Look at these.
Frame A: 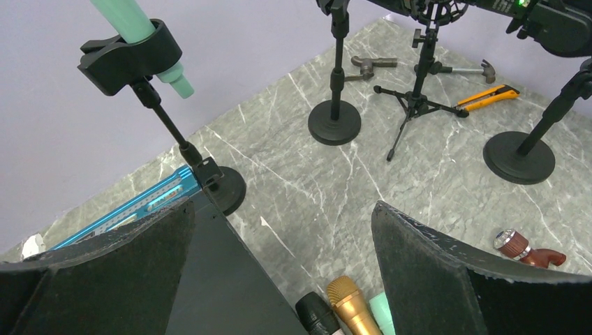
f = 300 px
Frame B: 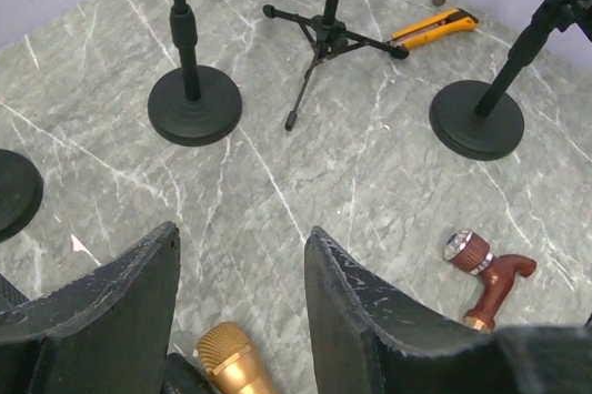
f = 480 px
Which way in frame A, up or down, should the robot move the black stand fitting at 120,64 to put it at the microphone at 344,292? Down
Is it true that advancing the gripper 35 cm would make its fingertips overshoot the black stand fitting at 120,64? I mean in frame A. Yes
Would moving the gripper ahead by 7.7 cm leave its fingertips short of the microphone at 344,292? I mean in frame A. No
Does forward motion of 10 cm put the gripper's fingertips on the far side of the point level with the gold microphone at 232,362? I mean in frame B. Yes
